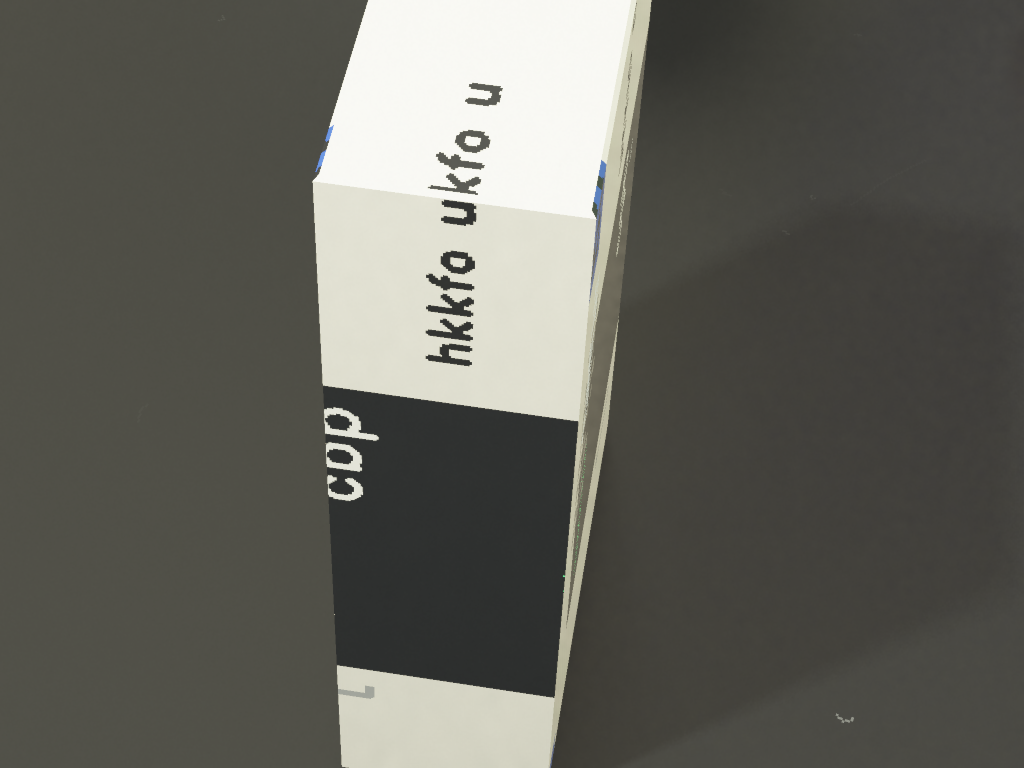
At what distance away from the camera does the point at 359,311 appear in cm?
33.0

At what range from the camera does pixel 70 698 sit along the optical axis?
44.1 centimetres

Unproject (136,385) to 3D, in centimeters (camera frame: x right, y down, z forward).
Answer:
(-8.4, 0.0, 49.5)

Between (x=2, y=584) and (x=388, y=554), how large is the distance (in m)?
0.119

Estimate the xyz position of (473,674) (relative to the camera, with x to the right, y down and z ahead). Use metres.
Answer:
(-0.007, 0.053, 0.400)

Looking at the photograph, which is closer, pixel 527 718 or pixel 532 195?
pixel 532 195

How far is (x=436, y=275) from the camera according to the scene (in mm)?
322

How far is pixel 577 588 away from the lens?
443mm

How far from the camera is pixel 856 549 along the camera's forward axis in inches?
18.56

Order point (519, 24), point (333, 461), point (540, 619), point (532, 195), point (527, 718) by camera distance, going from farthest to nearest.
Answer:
1. point (527, 718)
2. point (540, 619)
3. point (333, 461)
4. point (519, 24)
5. point (532, 195)

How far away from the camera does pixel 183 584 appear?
460 mm

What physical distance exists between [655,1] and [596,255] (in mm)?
277

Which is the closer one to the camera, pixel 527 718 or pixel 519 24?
pixel 519 24

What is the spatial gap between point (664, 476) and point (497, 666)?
0.321 feet

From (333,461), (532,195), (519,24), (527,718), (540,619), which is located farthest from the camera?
(527,718)

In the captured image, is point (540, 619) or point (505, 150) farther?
point (540, 619)

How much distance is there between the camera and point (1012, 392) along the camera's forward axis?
502 millimetres

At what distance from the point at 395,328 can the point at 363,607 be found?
0.075 meters

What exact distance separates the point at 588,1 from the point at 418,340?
5.8cm

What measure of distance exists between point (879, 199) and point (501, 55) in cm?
23.1

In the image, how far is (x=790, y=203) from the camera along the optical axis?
0.539 metres

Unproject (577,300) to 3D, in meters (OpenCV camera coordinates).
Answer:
(0.010, -0.012, 0.321)

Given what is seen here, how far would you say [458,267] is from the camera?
32.0 cm
